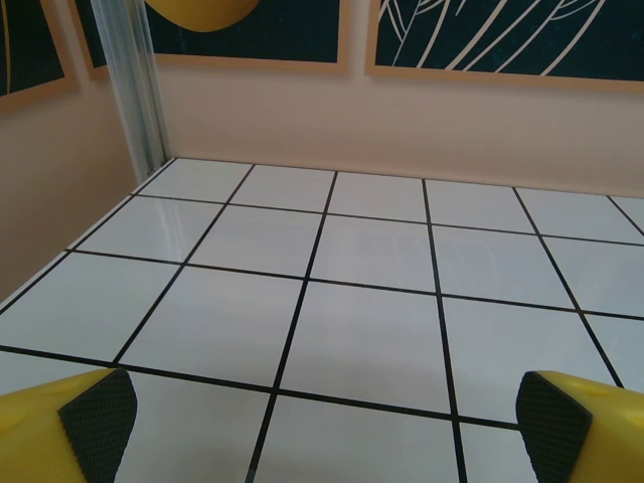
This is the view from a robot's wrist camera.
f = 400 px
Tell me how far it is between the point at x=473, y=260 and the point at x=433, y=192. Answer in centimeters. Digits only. 11.9
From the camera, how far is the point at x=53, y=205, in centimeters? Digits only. 35.6
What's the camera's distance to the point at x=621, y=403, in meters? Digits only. 0.073
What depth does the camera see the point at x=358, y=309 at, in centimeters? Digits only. 28.1
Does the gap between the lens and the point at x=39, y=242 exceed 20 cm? Yes.
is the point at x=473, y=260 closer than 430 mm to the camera Yes.
